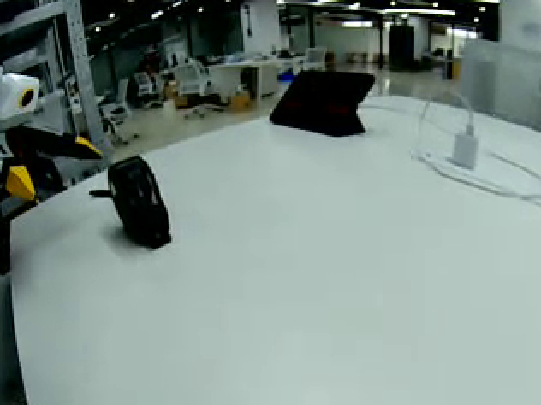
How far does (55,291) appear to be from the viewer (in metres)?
0.316

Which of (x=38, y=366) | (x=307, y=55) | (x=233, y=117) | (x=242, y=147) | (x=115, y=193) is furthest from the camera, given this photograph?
(x=307, y=55)

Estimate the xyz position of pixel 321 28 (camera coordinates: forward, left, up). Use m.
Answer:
(5.594, -0.745, 3.001)

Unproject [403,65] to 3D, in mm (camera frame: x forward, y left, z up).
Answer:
(5345, -2017, 2337)

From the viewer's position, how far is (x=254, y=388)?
195mm

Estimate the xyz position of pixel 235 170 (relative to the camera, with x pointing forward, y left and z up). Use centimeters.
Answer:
(52.6, 5.1, 4.8)

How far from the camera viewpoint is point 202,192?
469 millimetres

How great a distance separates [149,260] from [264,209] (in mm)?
137

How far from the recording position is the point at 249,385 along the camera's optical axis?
19.8 cm

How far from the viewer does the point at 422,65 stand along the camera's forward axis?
5255 mm

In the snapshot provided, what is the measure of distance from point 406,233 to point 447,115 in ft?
2.082

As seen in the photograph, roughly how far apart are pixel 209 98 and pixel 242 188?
4.194 m

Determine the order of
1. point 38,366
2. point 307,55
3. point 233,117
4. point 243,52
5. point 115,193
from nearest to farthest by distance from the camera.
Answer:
point 38,366
point 115,193
point 233,117
point 307,55
point 243,52

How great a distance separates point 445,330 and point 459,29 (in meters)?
6.175

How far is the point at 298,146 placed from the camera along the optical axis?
601mm

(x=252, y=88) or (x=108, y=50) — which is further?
(x=108, y=50)

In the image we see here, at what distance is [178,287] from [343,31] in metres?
6.166

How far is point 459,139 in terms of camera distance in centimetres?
49.0

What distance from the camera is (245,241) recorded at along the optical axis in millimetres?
349

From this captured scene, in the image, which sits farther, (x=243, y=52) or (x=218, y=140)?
(x=243, y=52)

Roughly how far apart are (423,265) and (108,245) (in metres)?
0.326

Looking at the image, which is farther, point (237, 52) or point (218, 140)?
point (237, 52)

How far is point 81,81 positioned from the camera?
101.5 cm
